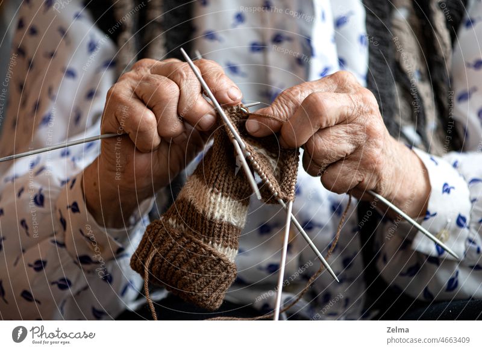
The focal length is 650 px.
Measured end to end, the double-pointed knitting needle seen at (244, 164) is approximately 17 cm.
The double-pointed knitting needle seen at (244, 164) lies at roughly 39 cm from the camera.
